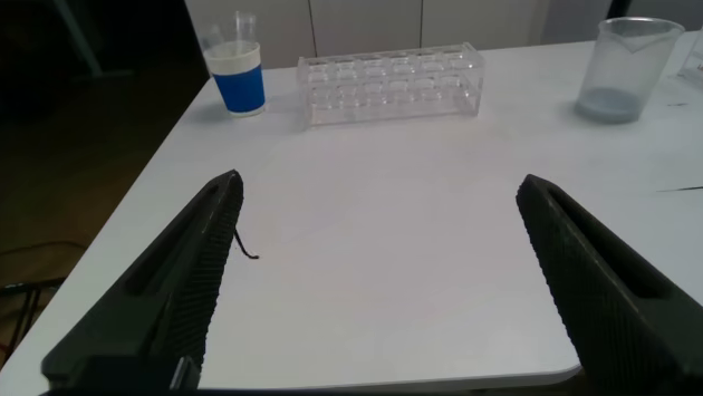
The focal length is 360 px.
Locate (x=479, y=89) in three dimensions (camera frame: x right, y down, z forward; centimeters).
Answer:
(16.4, -13.9, 46.2)

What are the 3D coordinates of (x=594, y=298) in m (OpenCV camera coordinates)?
(0.054, 0.022, 0.080)

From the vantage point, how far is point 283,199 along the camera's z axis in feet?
1.26

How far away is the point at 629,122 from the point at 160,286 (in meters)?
0.55

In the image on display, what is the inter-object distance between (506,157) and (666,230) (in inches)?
6.16

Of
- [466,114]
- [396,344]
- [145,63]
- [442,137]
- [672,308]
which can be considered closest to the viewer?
[672,308]

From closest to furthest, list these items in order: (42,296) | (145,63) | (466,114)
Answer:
(466,114) → (42,296) → (145,63)

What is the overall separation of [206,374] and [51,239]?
1.68m

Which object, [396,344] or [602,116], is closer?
[396,344]

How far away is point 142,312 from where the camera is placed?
0.07 metres

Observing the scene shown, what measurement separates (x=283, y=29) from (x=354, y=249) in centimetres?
118.0

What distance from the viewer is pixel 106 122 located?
87.65 inches

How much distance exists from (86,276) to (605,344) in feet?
1.27

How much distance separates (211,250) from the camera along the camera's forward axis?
3.66 inches

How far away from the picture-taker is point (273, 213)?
367mm

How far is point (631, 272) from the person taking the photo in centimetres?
7.9

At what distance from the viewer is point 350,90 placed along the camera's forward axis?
47.4 centimetres

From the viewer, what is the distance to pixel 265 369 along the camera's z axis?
248 millimetres

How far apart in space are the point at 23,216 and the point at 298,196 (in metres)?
1.88

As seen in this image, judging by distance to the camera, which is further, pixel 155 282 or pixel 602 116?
pixel 602 116

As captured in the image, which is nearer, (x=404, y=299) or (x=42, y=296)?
(x=404, y=299)

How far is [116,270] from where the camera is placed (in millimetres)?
325

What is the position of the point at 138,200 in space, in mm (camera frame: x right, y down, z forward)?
(-240, 3, 401)
